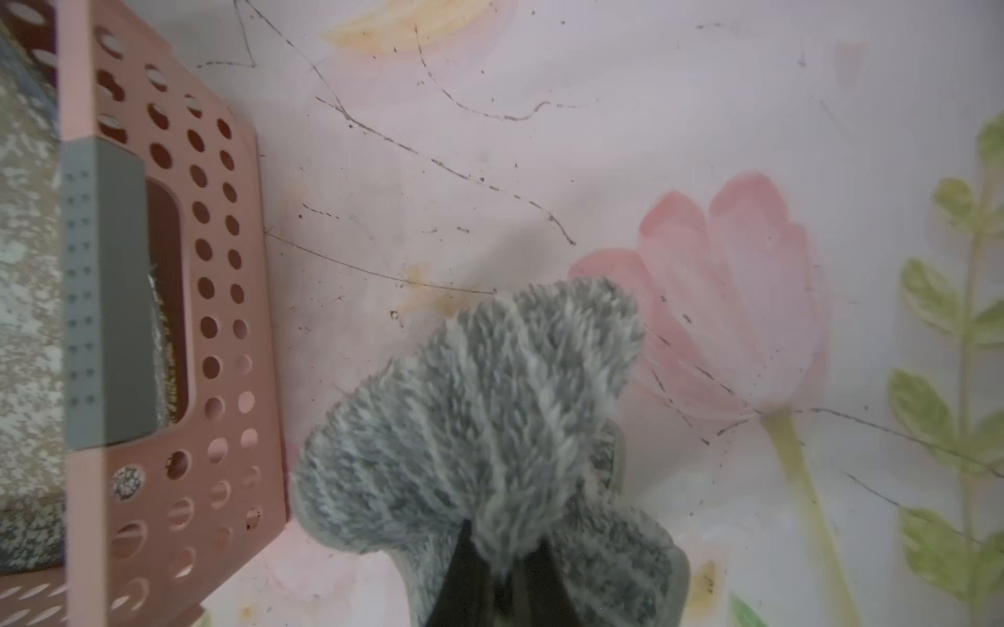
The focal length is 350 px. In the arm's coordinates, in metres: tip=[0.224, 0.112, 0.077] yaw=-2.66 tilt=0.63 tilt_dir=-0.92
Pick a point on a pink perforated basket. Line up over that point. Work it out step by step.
Pink perforated basket: at (158, 545)
Going straight down, the gripper lands at: (516, 451)
Error right in the picture ≈ -0.101 m
Error up in the picture ≈ -0.015 m
Picture right, in the arm's axes = (cos(yaw), sin(yaw)) = (cos(-2.66), sin(-2.66)) = (-0.886, -0.463)
Picture up, in the arm's axes = (-sin(yaw), cos(yaw)) = (0.463, -0.886)
Move = error right × picture right + error up × picture up = -0.101 × (-0.886, -0.463) + (-0.015) × (0.463, -0.886) = (0.083, 0.060) m
New position = tip + move = (0.224, 0.112) + (0.083, 0.060) = (0.307, 0.172) m
Length of the move = √(0.083² + 0.060²) = 0.102 m
Already lined up (within 0.02 m)? 0.102 ≥ 0.02, so no
